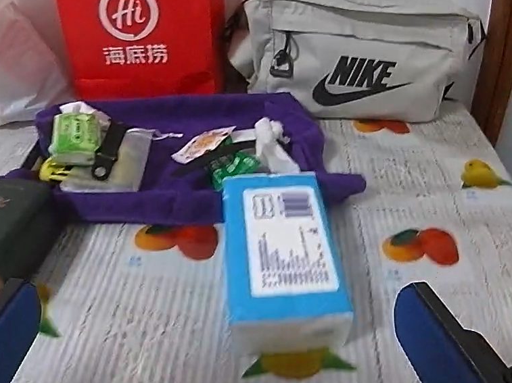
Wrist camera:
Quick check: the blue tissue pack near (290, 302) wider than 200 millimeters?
no
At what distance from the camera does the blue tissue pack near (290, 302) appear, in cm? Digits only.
28.0
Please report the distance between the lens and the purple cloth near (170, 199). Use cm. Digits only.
41.3
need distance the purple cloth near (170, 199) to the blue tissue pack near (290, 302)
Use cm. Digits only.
17.7
